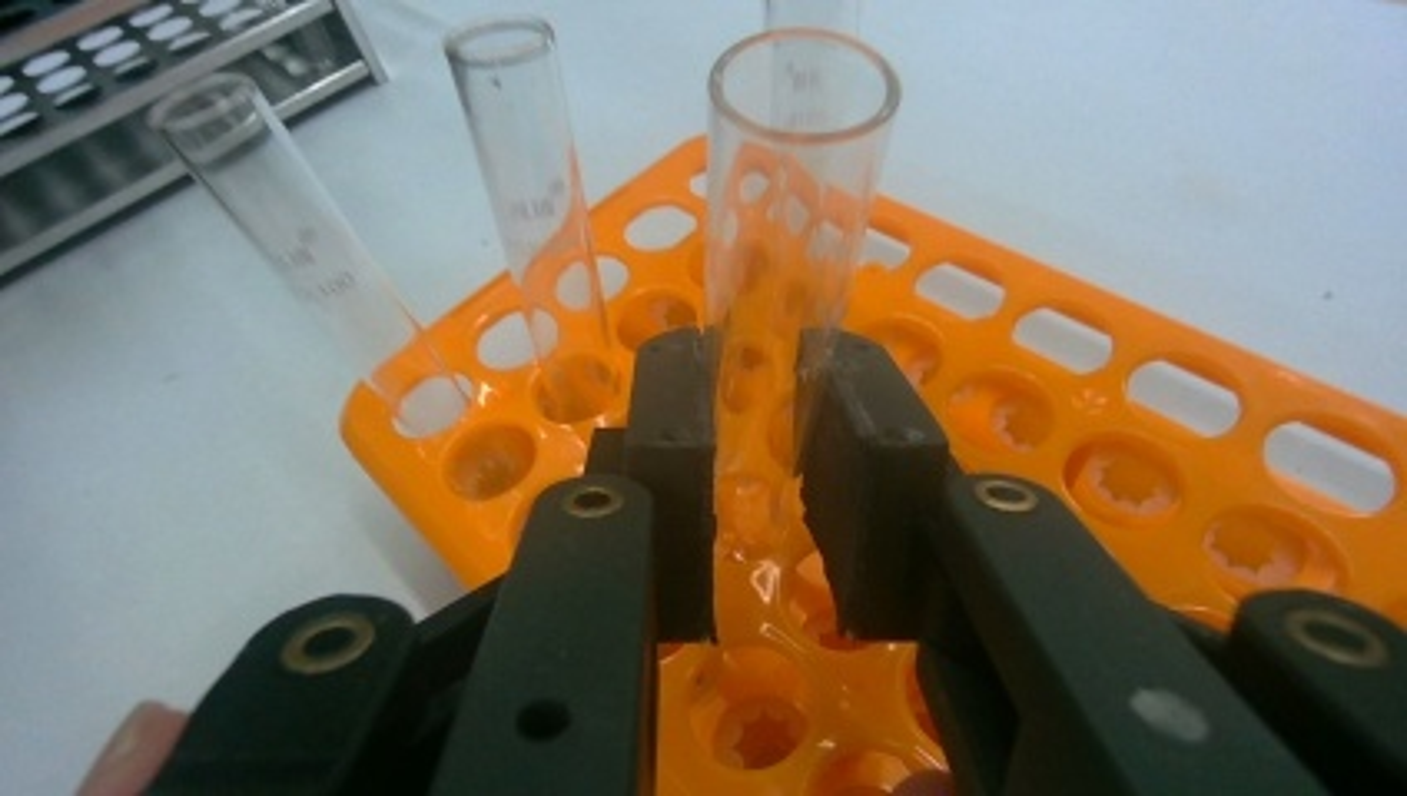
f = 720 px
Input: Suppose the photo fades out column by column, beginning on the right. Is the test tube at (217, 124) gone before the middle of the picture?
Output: No.
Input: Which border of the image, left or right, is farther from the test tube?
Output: Right.
